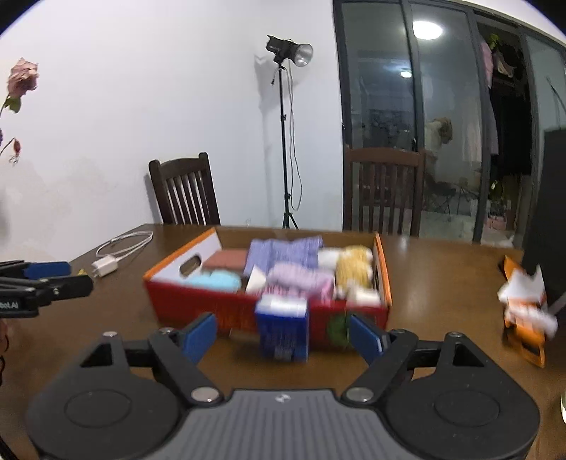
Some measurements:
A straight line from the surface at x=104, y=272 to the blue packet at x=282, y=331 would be 48 cm long.
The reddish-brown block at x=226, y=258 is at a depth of 48 cm.
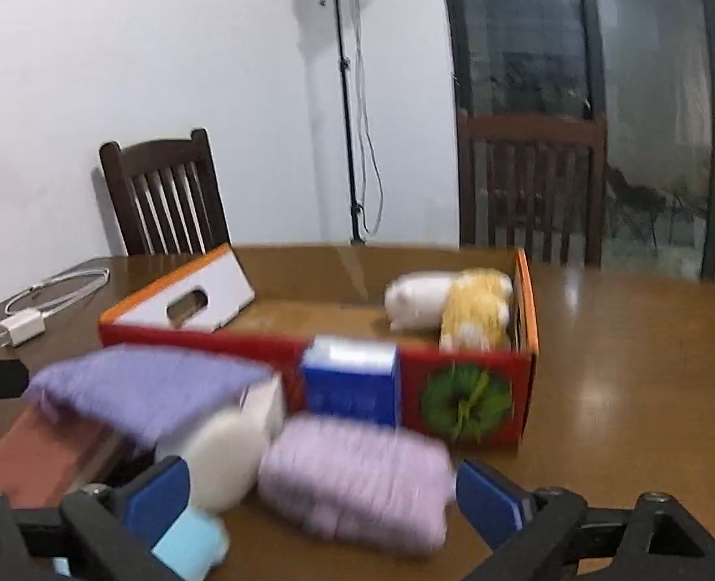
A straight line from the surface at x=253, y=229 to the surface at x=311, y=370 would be 140 cm long.
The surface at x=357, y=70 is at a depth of 182 cm.
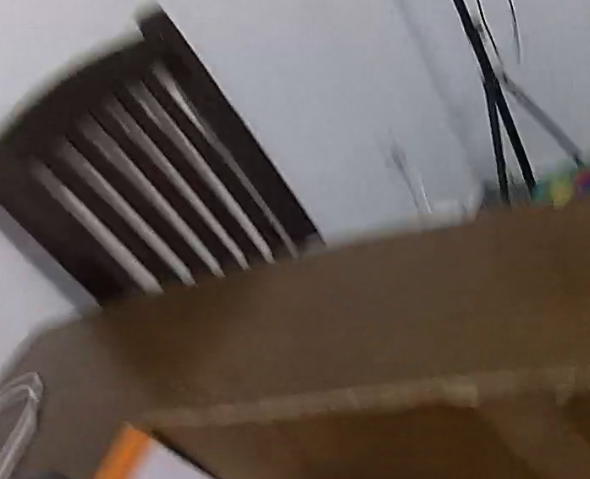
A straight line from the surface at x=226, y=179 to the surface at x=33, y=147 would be 32 cm long.
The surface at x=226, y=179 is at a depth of 93 cm.
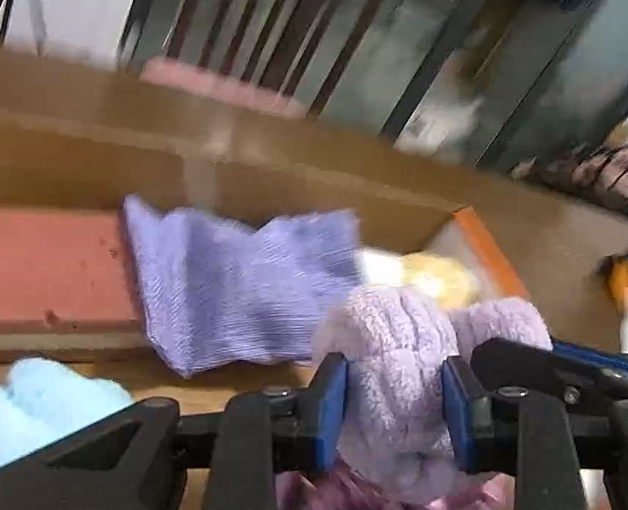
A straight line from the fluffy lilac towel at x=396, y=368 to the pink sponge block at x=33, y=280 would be 17 cm long.
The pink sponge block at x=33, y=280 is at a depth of 22 cm.
